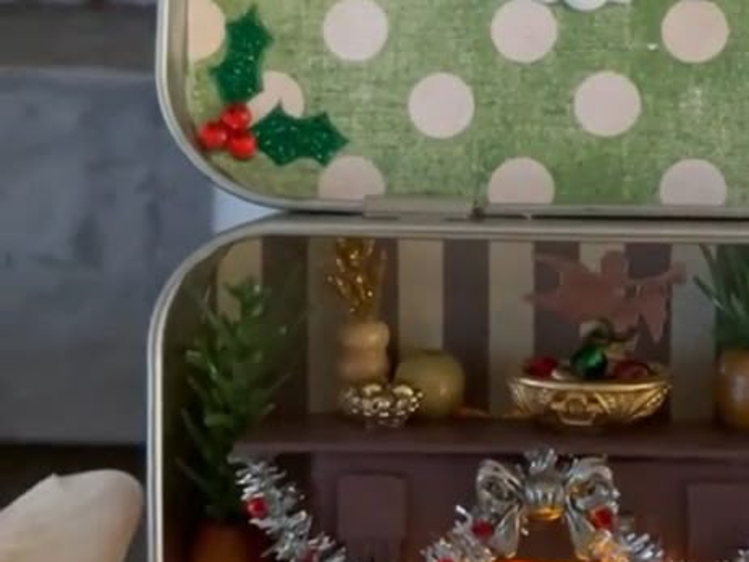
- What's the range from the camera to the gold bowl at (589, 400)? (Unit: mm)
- I'd estimate 292 mm.
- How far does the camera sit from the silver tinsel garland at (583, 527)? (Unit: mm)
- Its depth is about 288 mm.
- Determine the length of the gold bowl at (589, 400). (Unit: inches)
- I'd say 0.6 in.
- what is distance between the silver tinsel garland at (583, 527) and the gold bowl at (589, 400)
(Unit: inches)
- Roughly 0.5 in in a straight line.
